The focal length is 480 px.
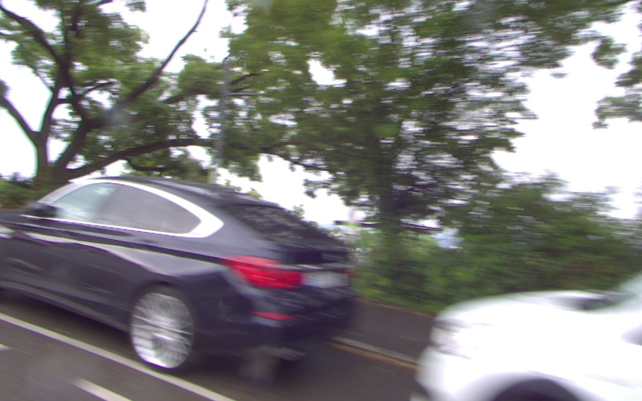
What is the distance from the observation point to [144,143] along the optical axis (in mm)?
18897

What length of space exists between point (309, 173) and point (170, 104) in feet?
16.8

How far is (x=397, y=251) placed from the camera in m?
8.04

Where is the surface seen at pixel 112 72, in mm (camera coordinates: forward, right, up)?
(16625, -6838, 4066)

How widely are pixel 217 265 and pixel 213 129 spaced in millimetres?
10983

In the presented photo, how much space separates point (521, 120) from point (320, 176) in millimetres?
9559

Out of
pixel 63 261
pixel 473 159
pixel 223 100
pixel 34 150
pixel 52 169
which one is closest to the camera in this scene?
pixel 63 261

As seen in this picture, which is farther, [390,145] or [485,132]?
[485,132]

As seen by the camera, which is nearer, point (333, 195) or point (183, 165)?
point (183, 165)

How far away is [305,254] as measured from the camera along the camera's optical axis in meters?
3.96

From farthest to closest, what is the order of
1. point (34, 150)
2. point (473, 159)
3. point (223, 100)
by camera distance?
point (34, 150), point (223, 100), point (473, 159)

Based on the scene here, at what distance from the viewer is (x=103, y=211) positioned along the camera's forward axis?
4.80 meters

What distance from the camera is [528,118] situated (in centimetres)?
907

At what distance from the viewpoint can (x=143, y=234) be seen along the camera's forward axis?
4.41 meters

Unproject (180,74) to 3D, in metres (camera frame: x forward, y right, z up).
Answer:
(15.52, -4.33, 3.77)

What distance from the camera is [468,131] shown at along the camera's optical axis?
9118 millimetres

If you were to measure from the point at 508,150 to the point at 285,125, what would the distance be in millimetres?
4385

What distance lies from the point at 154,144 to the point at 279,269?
14.0 metres

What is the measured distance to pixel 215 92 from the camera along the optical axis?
1494 cm

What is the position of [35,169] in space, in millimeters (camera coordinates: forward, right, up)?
(15570, -8734, 916)

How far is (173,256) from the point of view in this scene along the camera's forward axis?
4.06 metres

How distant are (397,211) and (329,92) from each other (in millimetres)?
2768
